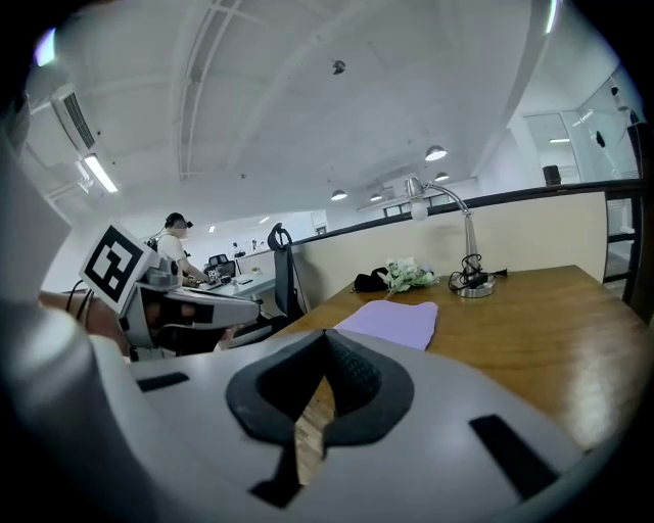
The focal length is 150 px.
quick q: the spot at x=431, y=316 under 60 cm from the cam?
Yes

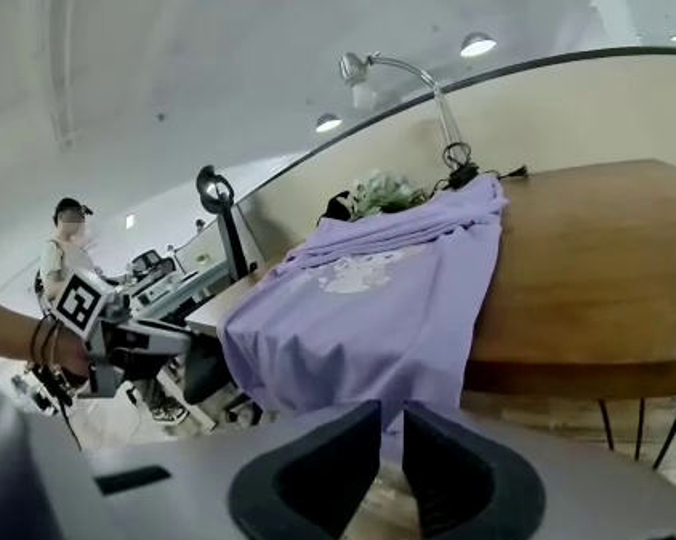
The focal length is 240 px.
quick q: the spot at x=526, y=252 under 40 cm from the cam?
Yes

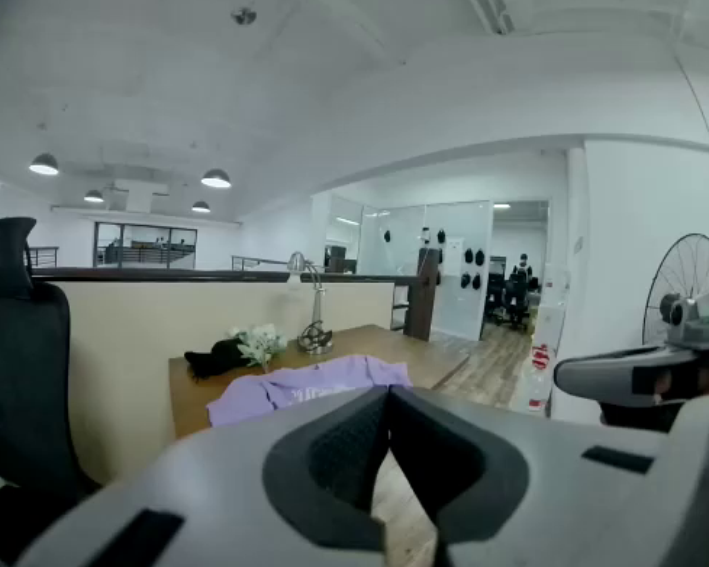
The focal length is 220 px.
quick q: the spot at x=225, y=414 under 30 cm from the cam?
No

